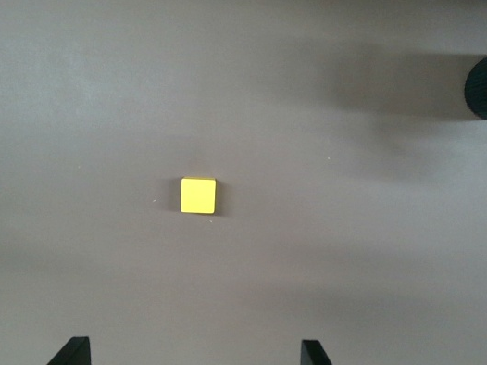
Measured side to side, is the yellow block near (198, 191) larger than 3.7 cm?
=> yes
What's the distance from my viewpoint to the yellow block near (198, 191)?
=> 52.5 cm
